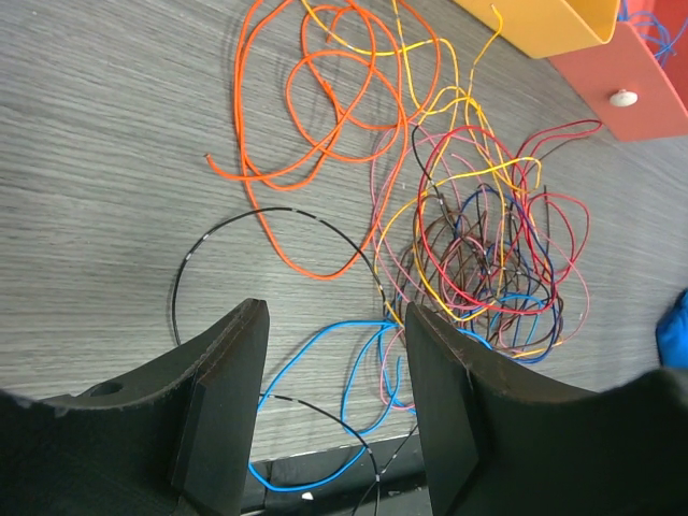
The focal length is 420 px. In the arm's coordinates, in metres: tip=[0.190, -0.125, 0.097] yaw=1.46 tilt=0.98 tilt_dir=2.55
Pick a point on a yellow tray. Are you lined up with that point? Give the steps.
Yellow tray: at (543, 27)
Where the gripper would land if lowered vertically: (239, 287)
Offset right in the picture ≈ 0.215 m
Offset up in the picture ≈ 0.181 m
Picture right, in the arm's axes = (cos(yaw), sin(yaw)) = (cos(1.46), sin(1.46)) = (0.111, 0.994)
Picture up, in the arm's axes = (-sin(yaw), cos(yaw)) = (-0.994, 0.111)
Move = offset right * picture right + offset up * picture up = 0.215 * (0.111, 0.994) + 0.181 * (-0.994, 0.111) = (-0.156, 0.234) m
Target = tip + move = (0.190, -0.125) + (-0.156, 0.234) = (0.034, 0.109) m
Length of the move = sqrt((-0.156)^2 + 0.234^2) = 0.281 m
Lined up (within 0.02 m)? 0.281 >= 0.02, so no
